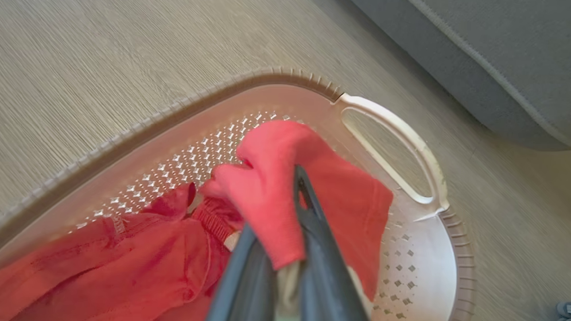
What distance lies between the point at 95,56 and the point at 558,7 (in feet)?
1.627

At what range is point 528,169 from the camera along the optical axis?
0.453 metres

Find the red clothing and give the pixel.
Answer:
[269, 181]

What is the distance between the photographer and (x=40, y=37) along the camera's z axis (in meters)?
0.320

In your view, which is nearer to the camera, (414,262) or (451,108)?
(414,262)

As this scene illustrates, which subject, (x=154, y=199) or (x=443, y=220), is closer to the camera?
(x=443, y=220)

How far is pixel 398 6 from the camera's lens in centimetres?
34.6

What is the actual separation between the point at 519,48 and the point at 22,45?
22.04 inches

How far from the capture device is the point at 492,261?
38.1 centimetres

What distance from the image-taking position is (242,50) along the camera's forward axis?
1.249ft

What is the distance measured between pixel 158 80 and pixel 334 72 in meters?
0.240

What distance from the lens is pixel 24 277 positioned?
0.484 ft

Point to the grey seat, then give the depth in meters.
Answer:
[504, 15], 0.269 meters

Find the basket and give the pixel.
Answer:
(407, 129)

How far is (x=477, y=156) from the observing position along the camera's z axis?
43.1cm

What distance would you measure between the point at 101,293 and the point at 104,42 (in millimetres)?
299

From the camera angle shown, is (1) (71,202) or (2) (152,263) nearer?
(1) (71,202)

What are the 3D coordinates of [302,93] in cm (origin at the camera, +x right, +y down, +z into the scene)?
(1.2, -5.2, 21.4)

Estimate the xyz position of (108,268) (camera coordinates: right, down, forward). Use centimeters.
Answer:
(-11.0, 6.7, 18.1)

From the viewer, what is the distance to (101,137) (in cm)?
30.6
